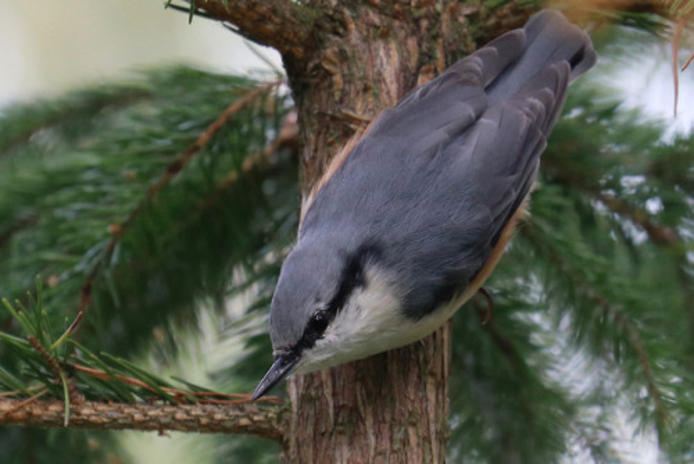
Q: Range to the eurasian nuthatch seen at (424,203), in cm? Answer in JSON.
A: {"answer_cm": 36.4}
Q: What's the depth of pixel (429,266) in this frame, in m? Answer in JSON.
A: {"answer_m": 0.359}
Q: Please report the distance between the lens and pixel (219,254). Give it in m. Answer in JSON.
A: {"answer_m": 0.388}
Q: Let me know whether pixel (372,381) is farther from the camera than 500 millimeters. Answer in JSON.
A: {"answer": false}
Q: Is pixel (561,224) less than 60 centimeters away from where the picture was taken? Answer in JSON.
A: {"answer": true}
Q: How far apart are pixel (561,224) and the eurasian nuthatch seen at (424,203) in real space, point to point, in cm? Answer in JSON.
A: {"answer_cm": 4.2}
